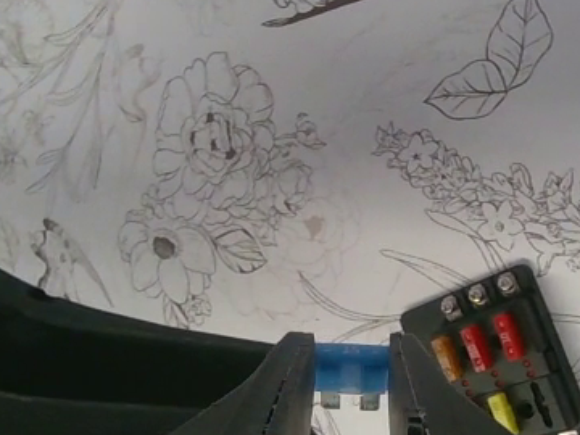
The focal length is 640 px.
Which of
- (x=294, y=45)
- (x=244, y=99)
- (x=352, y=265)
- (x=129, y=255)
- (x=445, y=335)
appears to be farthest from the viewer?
(x=129, y=255)

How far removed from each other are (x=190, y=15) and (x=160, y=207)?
123mm

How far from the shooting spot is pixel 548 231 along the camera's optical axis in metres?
0.262

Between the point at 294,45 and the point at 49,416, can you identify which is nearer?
the point at 49,416

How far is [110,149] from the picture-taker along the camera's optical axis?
0.473 meters

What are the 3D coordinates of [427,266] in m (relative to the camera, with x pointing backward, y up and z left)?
(-0.301, -0.024, -0.067)

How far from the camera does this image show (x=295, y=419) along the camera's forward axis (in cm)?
10.0

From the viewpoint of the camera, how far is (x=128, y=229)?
459 millimetres

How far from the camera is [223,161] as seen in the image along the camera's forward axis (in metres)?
0.395

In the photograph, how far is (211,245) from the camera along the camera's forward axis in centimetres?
40.2

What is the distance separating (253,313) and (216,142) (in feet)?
0.351

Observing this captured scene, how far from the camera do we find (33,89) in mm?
542

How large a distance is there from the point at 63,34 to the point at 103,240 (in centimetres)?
16.3

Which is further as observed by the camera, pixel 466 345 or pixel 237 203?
pixel 237 203

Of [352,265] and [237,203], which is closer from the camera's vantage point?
[352,265]

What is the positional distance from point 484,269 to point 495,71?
3.50 inches

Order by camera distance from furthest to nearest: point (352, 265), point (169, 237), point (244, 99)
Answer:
point (169, 237), point (244, 99), point (352, 265)

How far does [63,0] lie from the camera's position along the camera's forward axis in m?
0.512

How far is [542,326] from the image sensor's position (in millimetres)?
251

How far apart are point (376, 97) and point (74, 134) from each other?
0.273m

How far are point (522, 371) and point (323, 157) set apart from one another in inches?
6.13

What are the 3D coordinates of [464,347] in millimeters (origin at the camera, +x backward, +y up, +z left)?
(-266, -56, -76)

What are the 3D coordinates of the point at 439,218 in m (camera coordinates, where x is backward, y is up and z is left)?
(-0.297, 0.000, -0.071)
